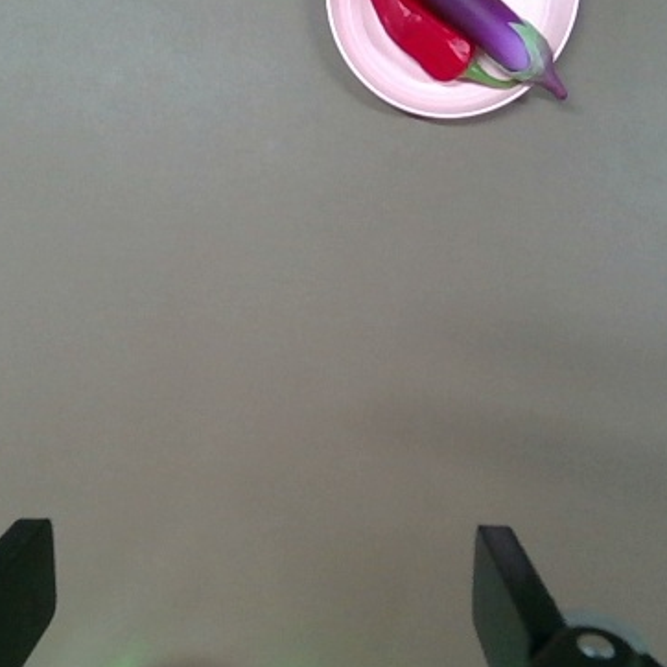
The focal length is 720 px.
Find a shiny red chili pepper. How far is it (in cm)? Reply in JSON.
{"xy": [444, 54], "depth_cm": 56.2}
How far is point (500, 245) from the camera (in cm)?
61.4
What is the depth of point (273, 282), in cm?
62.9
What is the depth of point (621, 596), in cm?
65.3
